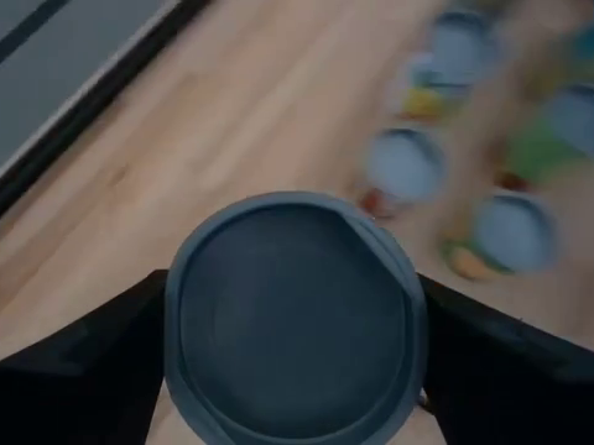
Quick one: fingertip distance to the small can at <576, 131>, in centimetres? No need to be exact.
Around 31 cm, I'd say.
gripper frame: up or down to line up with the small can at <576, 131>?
Shift up.
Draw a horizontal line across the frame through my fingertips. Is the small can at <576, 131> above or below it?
The small can at <576, 131> appears above the fingertips in the frame.
